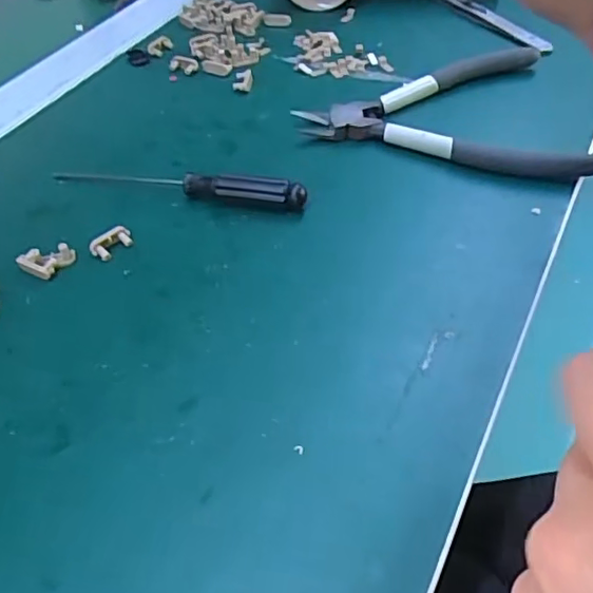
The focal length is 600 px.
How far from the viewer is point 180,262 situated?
27.3cm

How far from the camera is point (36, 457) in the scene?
211mm

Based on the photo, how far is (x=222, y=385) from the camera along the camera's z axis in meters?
0.23

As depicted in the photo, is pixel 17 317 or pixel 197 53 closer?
pixel 17 317

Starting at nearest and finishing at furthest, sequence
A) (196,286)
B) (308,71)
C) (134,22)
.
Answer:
(196,286) < (308,71) < (134,22)

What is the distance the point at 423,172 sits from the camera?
0.31 meters

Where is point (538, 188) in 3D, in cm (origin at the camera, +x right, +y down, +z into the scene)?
(11.9, -5.3, 29.5)

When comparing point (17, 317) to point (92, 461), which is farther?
point (17, 317)

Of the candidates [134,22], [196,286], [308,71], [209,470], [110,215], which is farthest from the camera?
[134,22]

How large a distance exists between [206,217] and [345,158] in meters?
0.08

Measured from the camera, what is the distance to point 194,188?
295 millimetres

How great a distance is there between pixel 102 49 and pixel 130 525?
330 mm

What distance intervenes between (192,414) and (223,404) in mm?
12

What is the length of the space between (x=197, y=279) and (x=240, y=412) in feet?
0.23

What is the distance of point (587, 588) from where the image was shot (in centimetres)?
11.4

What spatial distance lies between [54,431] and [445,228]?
0.614ft

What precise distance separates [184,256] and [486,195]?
149 mm

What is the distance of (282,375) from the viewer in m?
0.23

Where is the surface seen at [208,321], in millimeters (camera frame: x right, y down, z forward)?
(-36, 10, 249)

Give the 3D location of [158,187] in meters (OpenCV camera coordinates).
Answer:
(-0.069, -0.055, 0.302)

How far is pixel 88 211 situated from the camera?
29.8 centimetres

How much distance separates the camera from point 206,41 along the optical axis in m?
0.40

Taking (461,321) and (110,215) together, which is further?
(110,215)
